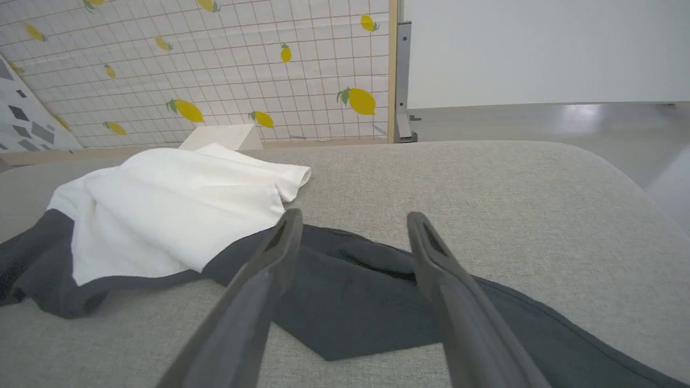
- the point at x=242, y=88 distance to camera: 0.81 meters.
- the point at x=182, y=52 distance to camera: 0.75 meters.
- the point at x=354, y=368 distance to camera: 0.18 meters.
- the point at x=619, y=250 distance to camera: 0.23 meters.
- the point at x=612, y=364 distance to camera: 0.17 meters.
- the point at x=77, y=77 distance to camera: 0.83 meters.
